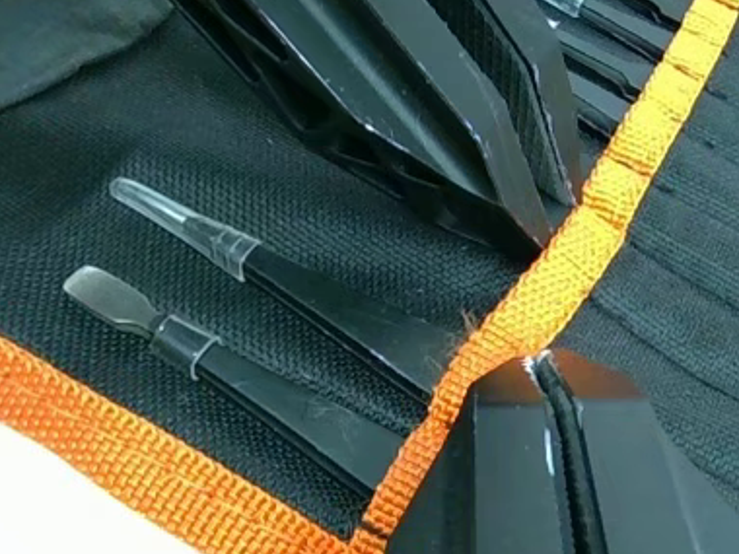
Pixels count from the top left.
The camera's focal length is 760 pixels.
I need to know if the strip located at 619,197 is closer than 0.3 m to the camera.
Yep.
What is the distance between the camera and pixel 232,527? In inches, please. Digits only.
3.8
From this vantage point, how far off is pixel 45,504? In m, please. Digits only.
0.103
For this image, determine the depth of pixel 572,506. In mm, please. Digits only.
62
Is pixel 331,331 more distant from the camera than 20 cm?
Nope.
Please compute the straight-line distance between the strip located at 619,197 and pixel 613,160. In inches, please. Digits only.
0.3
